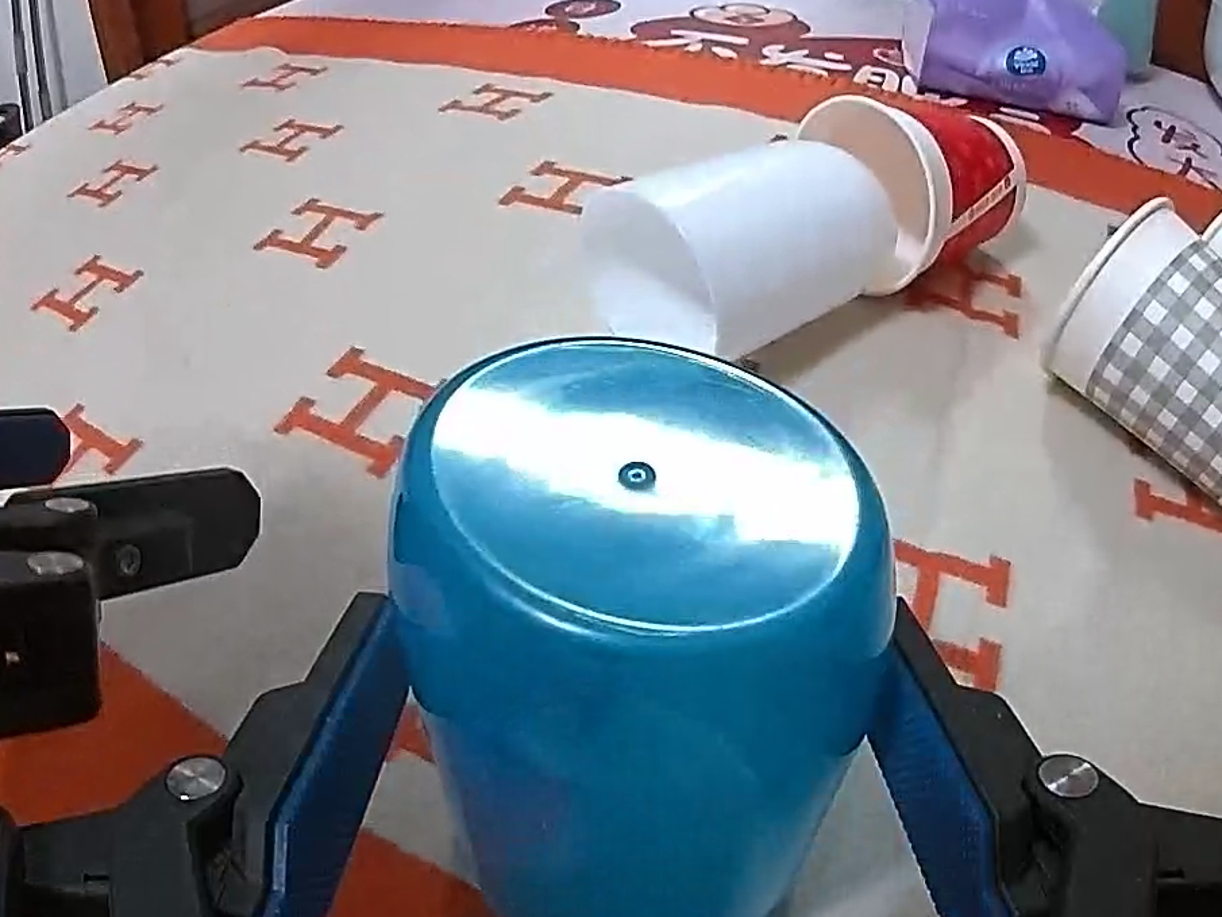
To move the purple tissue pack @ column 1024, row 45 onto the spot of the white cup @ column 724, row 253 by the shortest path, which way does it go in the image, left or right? left
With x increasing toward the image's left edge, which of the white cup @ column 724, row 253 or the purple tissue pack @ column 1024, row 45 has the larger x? the white cup
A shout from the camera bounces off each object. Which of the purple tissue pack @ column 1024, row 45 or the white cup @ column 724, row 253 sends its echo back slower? the purple tissue pack
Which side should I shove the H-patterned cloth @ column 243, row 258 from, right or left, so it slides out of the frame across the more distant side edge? left
